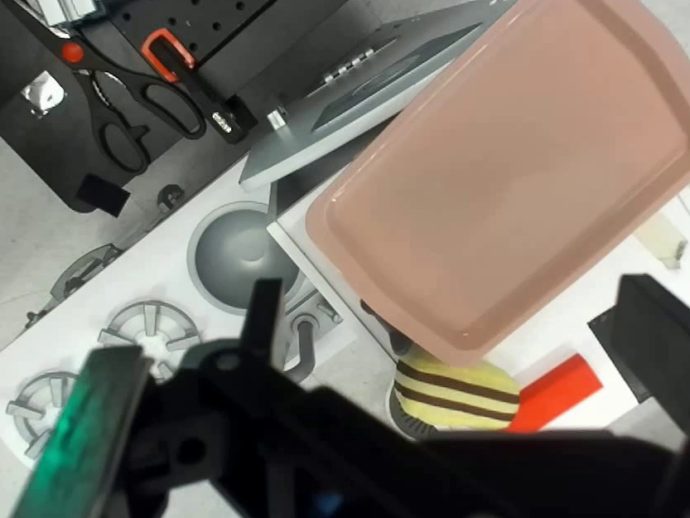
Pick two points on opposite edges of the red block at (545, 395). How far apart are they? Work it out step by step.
Real span ≈ 3.4 cm
Edges: (535, 380), (559, 416)
Span in pixels = √((559 - 535)² + (416 - 380)²) = 43 px
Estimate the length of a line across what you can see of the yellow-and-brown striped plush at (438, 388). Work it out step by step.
Real span ≈ 8.8 cm
Edges: (395, 379), (518, 406)
Span in pixels = √((518 - 395)² + (406 - 379)²) = 126 px
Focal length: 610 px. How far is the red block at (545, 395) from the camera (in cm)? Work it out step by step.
Depth = focal length × real span / span in pixels = 610 × 3.4 / 43 = 48.2 cm
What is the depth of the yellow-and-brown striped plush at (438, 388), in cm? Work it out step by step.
Depth = focal length × real span / span in pixels = 610 × 8.8 / 126 = 42.6 cm
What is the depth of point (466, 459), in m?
0.09
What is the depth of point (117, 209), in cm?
54.1
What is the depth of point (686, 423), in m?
0.13
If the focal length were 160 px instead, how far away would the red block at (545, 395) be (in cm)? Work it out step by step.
Depth = focal length × real span / span in pixels = 160 × 3.4 / 43 = 12.7 cm
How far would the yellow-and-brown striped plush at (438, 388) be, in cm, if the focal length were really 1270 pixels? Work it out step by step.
Depth = focal length × real span / span in pixels = 1270 × 8.8 / 126 = 88.7 cm
